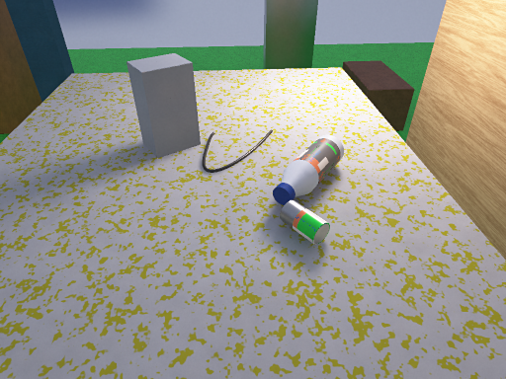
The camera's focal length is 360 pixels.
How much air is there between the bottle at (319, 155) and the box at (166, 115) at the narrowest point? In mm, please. 199 mm
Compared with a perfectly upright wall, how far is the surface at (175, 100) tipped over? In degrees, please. 0°
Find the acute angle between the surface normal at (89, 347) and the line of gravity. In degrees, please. 0°
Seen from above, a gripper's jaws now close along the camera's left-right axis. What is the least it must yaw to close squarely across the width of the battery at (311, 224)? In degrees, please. 40°
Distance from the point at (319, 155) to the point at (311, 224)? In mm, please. 140 mm
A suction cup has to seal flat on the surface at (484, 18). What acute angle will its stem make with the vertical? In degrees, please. 90°
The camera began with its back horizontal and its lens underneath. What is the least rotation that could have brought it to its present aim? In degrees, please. 54°
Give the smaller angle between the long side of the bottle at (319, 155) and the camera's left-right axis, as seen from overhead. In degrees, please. 56°
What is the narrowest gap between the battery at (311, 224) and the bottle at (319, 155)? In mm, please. 6 mm
